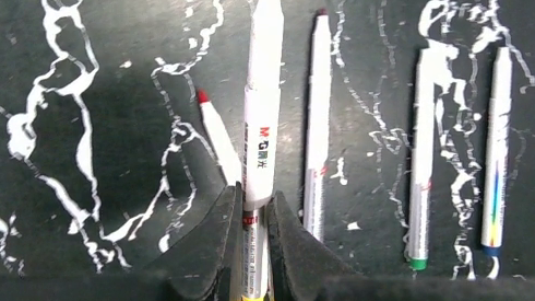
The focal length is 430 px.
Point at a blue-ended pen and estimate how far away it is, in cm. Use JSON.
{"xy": [500, 102], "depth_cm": 24.6}
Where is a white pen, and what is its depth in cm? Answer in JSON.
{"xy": [262, 90], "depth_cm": 11.4}
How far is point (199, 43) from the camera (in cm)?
20.4
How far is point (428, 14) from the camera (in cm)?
23.1
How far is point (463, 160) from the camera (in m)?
0.26
